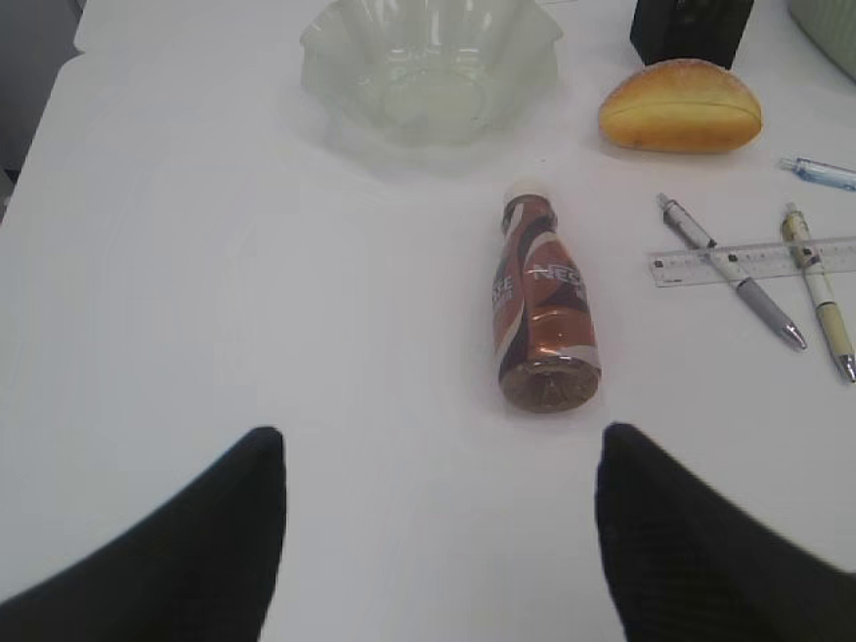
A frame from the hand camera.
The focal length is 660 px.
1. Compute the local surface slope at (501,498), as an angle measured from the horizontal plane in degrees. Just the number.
0
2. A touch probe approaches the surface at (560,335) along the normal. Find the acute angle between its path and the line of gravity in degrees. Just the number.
8
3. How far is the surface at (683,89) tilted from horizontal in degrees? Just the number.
28
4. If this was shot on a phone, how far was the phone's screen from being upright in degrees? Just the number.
53
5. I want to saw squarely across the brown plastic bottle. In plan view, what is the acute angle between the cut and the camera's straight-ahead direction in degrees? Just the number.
89
